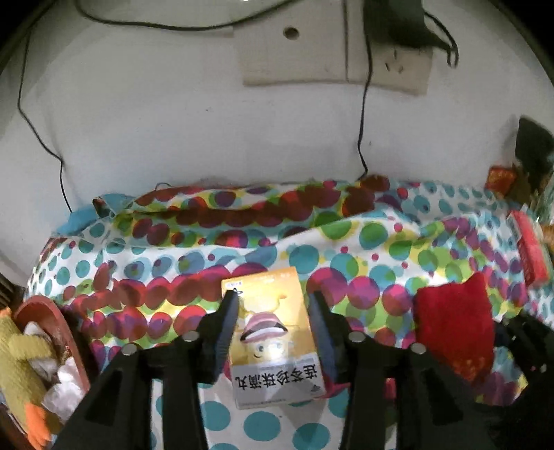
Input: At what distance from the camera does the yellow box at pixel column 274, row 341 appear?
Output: 111 mm
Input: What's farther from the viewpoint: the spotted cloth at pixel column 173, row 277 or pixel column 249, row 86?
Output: the spotted cloth at pixel column 173, row 277
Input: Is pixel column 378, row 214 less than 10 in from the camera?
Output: yes
